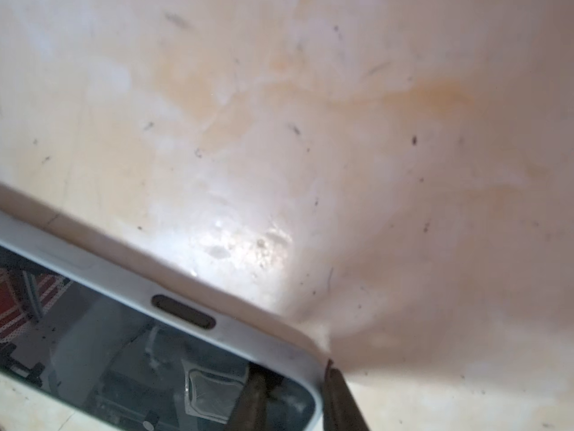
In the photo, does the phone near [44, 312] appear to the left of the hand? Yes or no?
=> Yes
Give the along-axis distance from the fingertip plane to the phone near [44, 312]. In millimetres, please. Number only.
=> 20
